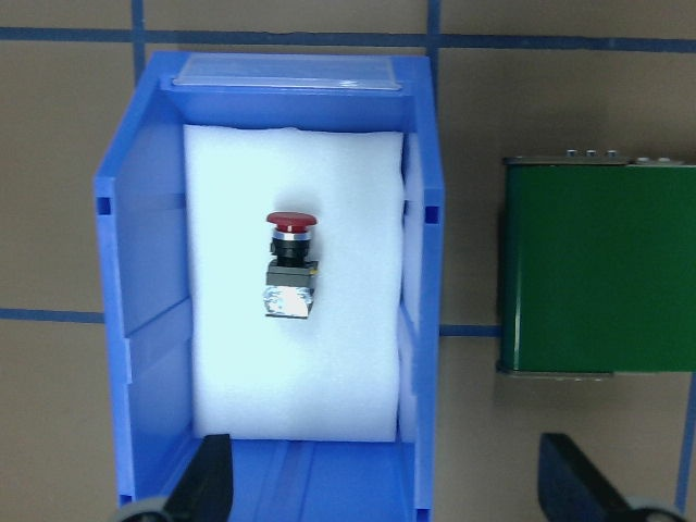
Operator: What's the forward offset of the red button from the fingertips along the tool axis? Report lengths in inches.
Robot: 8.3 inches
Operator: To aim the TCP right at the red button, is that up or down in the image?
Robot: up
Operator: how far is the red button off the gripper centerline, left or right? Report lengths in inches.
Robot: 2.3 inches to the left
